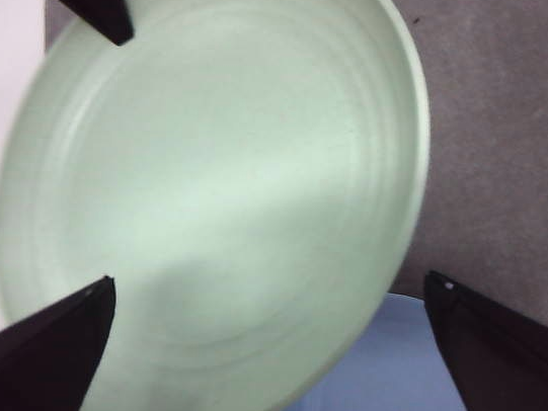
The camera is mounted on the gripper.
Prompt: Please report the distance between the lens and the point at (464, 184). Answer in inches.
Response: around 13.1 in

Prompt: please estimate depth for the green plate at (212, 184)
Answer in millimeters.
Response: around 191 mm

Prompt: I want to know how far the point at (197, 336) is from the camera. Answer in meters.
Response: around 0.173 m

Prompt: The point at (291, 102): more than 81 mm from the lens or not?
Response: yes

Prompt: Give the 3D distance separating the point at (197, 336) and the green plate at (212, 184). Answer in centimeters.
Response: around 6.1 cm

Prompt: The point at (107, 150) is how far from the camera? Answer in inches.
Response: around 8.4 in

